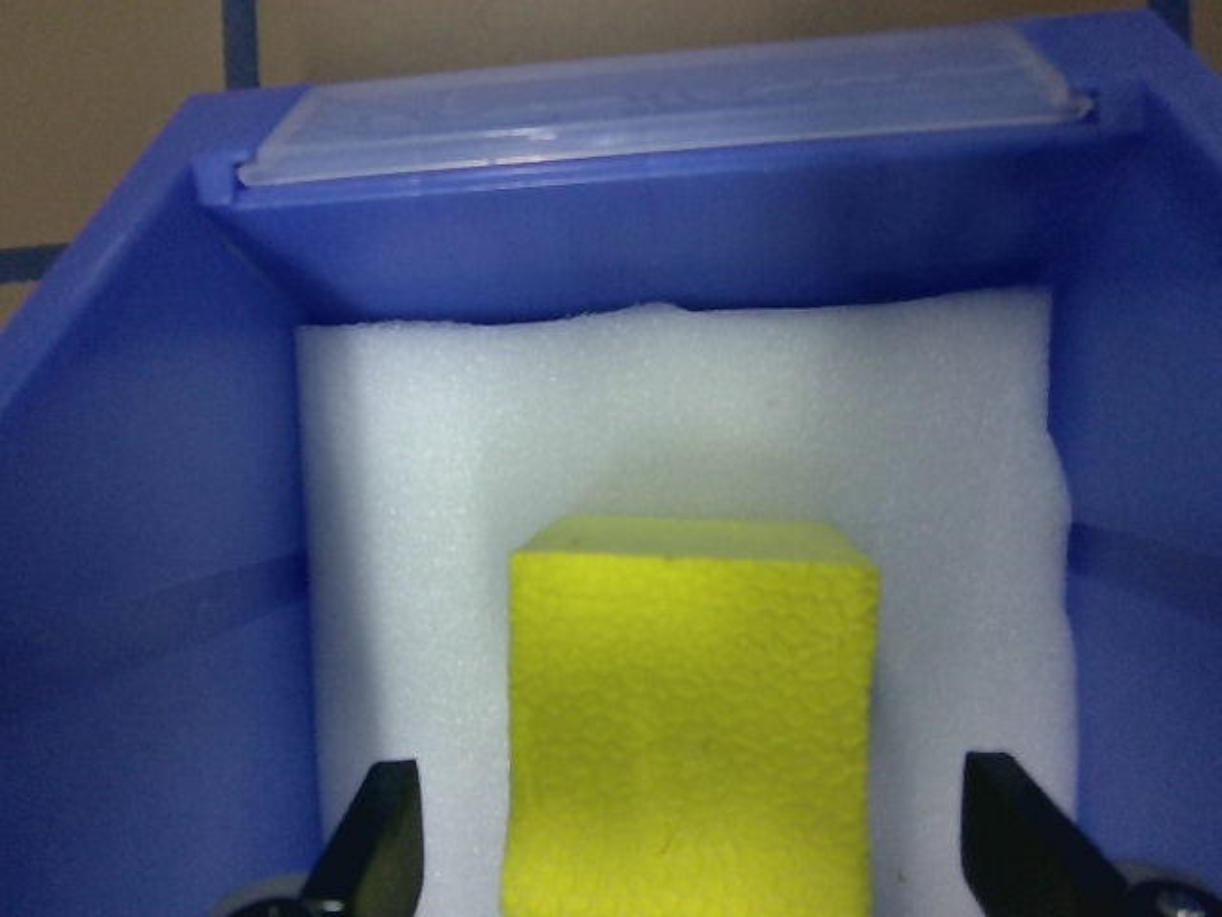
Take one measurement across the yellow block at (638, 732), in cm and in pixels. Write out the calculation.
Physical span ≈ 5.9 cm
Endpoints: (511, 732), (870, 734)
Span in pixels = √((870 − 511)² + (734 − 732)²) = 359 px
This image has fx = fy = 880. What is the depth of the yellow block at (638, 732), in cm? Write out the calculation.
Distance = focal length × physical span ÷ span in pixels = 880 × 5.9 ÷ 359 = 14.5 cm
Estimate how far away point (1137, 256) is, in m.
0.16
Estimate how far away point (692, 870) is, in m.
0.15
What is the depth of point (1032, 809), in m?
0.12
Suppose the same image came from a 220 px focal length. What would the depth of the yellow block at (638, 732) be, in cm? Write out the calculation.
Distance = focal length × physical span ÷ span in pixels = 220 × 5.9 ÷ 359 = 3.6 cm
